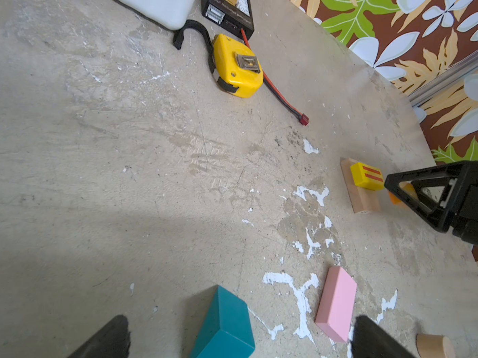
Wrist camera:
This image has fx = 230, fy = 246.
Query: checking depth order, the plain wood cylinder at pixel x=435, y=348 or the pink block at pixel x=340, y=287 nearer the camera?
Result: pink block
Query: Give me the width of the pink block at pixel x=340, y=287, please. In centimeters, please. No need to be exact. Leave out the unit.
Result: 4
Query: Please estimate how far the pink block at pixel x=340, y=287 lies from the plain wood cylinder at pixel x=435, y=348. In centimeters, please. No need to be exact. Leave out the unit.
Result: 17
